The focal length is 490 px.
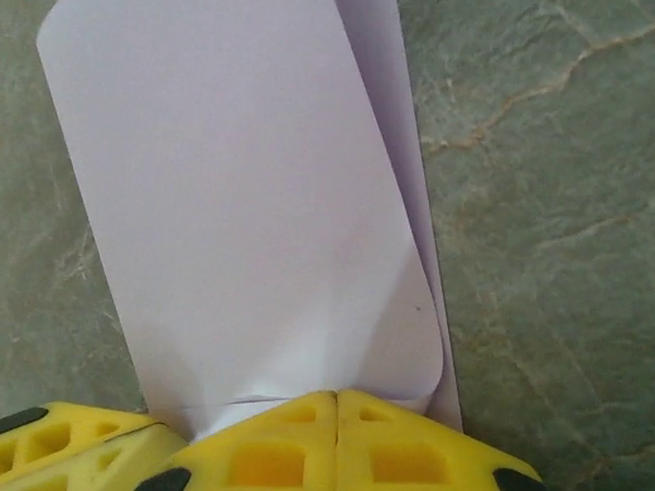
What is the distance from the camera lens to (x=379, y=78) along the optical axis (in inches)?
3.26

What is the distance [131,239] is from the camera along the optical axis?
136 millimetres

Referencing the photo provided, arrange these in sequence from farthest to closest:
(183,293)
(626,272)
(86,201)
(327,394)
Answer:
(86,201)
(183,293)
(327,394)
(626,272)

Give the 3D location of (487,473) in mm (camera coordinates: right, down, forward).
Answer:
(21, 29, 63)

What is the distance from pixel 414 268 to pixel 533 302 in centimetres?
2.0

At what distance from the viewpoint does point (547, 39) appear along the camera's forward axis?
0.065 metres

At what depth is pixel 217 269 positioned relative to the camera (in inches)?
4.49

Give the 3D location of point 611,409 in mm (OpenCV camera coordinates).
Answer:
(38, 22, 65)

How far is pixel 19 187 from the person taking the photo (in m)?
0.199

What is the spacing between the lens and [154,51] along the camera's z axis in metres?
0.119

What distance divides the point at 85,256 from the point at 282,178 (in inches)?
3.89

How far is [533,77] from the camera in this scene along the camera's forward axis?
0.066 meters

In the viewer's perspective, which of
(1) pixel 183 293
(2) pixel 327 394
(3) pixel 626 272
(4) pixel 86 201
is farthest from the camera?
(4) pixel 86 201

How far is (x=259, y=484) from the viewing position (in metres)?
0.075

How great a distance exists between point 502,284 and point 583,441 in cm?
2.4

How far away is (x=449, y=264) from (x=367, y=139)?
0.084ft

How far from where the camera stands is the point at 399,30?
0.079 meters

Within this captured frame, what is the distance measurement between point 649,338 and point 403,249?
0.037m

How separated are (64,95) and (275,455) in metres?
0.131

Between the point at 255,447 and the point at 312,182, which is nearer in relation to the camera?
the point at 255,447

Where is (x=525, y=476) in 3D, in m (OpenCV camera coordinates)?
(0.025, 0.029, 0.063)

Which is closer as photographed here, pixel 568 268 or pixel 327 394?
pixel 568 268

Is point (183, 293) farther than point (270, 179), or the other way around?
point (183, 293)
